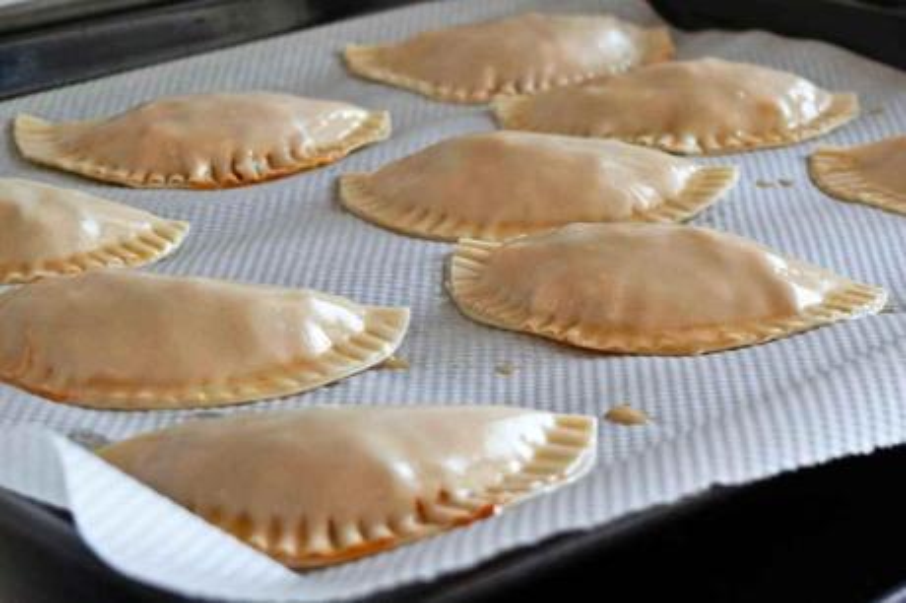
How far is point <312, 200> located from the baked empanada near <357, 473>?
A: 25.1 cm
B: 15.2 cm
A
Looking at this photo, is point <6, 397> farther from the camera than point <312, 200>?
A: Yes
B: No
B
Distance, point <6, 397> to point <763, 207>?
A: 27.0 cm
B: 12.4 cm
A
